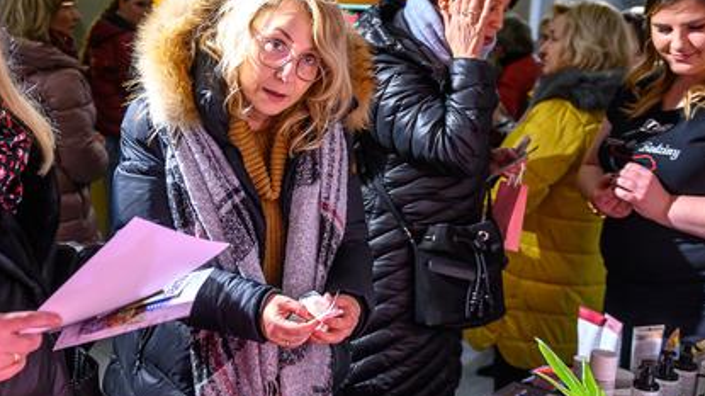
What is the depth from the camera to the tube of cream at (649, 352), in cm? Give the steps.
Opposite edges: (639, 326), (634, 373)
True size parallel to the image plane: about 9.5 cm
Apparent size = sqrt((639 - 634)^2 + (373 - 326)^2) = 47 px
Focal length: about 810 px
Distance from the camera = focal length * true size / apparent size = 810 * 9.5 / 47 = 163.7 cm
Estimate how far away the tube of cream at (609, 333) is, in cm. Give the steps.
Opposite edges: (613, 316), (605, 351)
True size parallel to the image plane: about 6.6 cm
Apparent size = sqrt((613 - 605)^2 + (351 - 316)^2) = 36 px
Distance from the camera = focal length * true size / apparent size = 810 * 6.6 / 36 = 148.5 cm
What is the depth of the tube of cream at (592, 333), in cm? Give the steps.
Opposite edges: (592, 309), (582, 360)
True size parallel to the image plane: about 9.9 cm
Apparent size = sqrt((592 - 582)^2 + (360 - 309)^2) = 52 px
Distance from the camera = focal length * true size / apparent size = 810 * 9.9 / 52 = 154.2 cm
